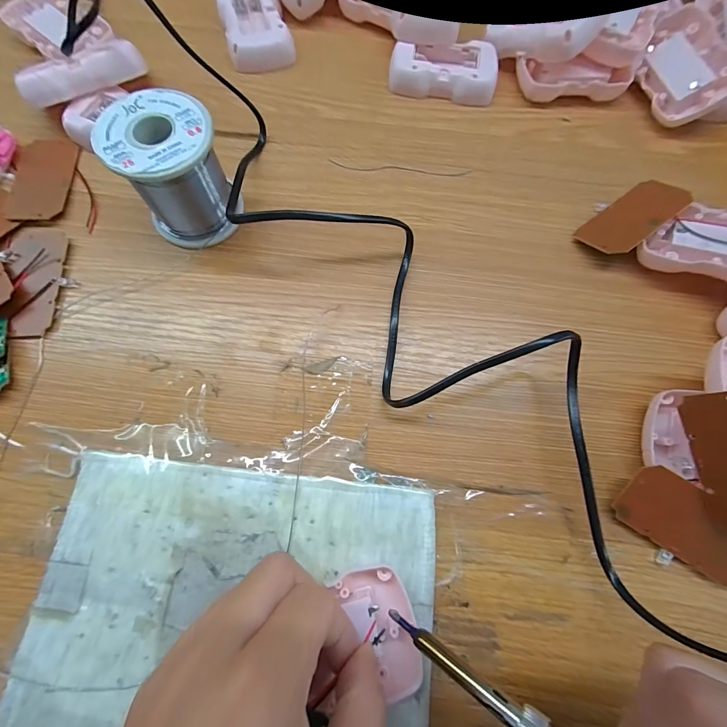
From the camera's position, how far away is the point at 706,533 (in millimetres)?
188

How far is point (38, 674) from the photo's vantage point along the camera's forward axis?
6.57 inches

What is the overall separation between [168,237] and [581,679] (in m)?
0.35

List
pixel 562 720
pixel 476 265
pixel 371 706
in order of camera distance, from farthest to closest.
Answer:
pixel 476 265, pixel 562 720, pixel 371 706

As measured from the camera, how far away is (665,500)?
0.631ft

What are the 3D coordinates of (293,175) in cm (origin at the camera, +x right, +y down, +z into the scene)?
(-5.3, -14.2, 26.4)

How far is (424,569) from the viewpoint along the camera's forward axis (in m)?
0.19

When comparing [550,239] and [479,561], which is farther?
[550,239]

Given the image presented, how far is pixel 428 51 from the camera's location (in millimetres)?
290

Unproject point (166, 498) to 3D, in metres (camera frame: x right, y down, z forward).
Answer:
(-0.108, 0.074, 0.192)

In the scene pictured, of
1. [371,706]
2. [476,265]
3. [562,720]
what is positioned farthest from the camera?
[476,265]

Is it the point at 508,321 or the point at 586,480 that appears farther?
the point at 508,321

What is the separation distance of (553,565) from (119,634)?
22.8cm

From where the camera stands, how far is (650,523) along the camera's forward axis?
0.20 m

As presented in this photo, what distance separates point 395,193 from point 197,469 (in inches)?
9.10

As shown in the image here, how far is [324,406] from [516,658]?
0.543ft

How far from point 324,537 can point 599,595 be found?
0.15 m

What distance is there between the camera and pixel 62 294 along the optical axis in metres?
0.23

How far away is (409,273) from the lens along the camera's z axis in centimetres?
24.1

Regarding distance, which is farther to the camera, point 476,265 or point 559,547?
point 476,265

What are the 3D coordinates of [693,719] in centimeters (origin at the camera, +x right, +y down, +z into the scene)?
(9.7, 10.5, 10.3)

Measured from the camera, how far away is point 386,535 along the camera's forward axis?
0.19 meters

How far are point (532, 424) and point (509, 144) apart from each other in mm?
221
